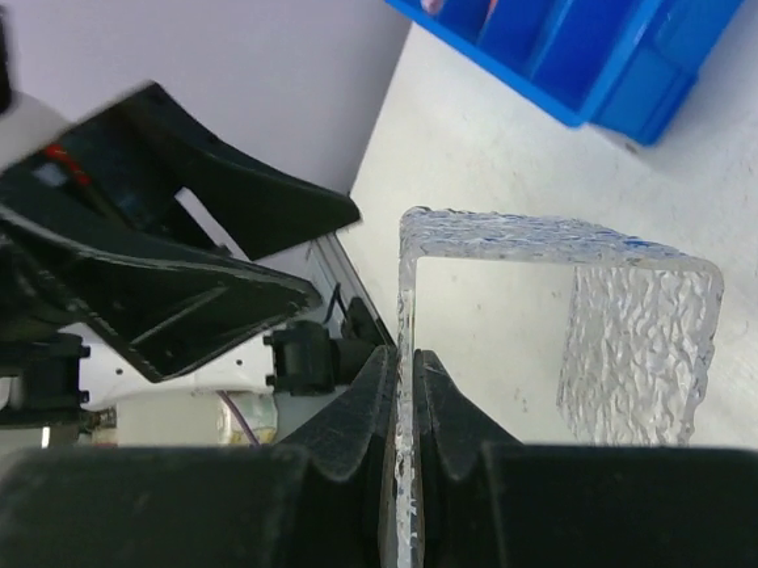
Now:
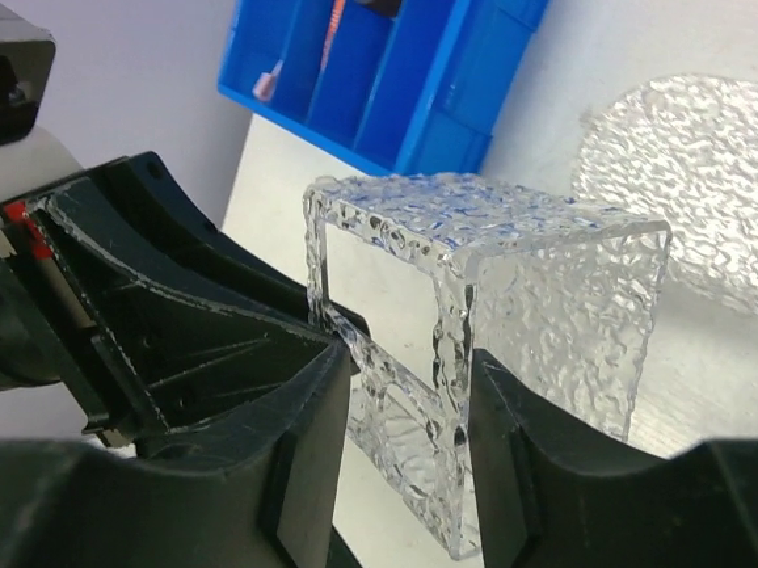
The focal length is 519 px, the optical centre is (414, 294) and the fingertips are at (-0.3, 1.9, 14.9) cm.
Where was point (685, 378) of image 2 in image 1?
out of view
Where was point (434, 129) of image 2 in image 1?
[636, 66]
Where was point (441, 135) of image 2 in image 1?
[640, 74]
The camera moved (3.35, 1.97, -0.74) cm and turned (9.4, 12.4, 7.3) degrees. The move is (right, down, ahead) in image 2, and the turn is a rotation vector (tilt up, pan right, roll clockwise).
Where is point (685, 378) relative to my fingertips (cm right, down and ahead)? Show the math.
Match in image 1: out of view, so can't triangulate
Depth by eye ≈ 29.8 cm
Right of the camera ≈ 15.7 cm
Down from the camera ≈ 4.9 cm
From the fingertips = (right, down, depth) - fingertips = (15.7, 4.9, 29.8) - (-0.3, 1.9, 14.9) = (16.0, 3.0, 14.9) cm
Between the fingers? no
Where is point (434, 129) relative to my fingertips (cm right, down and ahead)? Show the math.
Match in image 1: (636, 66)
Lens distortion: small
With the camera's turn undone = (636, 66) rotated by (-9.4, -12.4, -7.3) degrees = (483, 155)
Disparity in x = 483 - 434 = 49 px
Pixels from centre = 483 - 414 = 69 px
Depth = (focal length * move right - pixels from centre * move ahead) / disparity = (519 * 3.35 - 69 * (-0.74)) / 49 = (1738.65 - (-51.06)) / 49 = 1789.71 / 49 = 36.5 cm
Right of the camera = (x - centre x) * depth / focal length = (434 - 414) * 36.5 / 519 = 1.4 cm
Down from the camera = (y - centre y) * depth / focal length = (129 - 294) * 36.5 / 519 = -11.6 cm
From the fingertips = (right, down, depth) - fingertips = (1.4, -11.6, 36.5) - (-0.3, 1.9, 14.9) = (1.7, -13.5, 21.6) cm
Between the fingers? no
